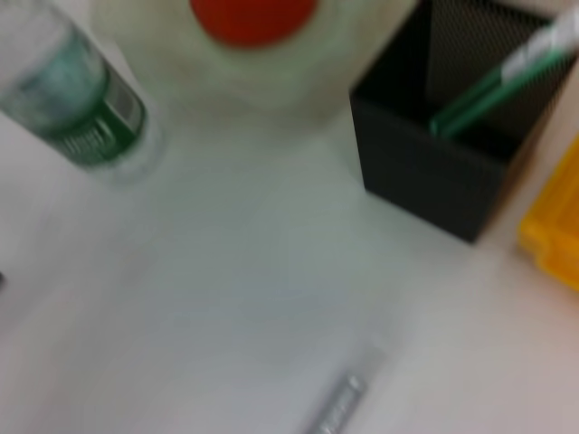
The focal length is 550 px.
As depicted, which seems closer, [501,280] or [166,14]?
[501,280]

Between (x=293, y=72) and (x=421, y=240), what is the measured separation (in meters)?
0.141

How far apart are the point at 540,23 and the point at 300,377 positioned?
20.5 centimetres

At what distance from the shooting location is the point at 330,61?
1.188ft

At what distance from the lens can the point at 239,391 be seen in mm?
299

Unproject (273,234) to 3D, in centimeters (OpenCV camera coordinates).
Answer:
(-1.3, 1.0, 32.9)

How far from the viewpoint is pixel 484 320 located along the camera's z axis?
28.9 centimetres

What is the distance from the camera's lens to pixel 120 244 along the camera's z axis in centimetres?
34.6

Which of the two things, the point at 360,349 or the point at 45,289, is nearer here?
the point at 360,349

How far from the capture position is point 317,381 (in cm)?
29.3

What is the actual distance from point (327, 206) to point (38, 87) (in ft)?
0.547

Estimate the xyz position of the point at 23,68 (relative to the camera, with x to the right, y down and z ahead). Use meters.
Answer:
(-0.130, -0.072, 0.264)

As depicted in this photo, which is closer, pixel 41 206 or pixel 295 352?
pixel 295 352

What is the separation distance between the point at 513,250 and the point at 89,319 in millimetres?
248

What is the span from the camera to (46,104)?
28.2 cm

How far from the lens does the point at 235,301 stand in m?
0.318

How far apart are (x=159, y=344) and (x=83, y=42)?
0.555ft

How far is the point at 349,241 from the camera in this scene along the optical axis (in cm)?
31.8

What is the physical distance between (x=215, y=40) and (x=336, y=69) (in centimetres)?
8.6

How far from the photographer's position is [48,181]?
0.374m

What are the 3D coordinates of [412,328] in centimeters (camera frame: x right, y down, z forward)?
(6.2, 5.9, 29.4)
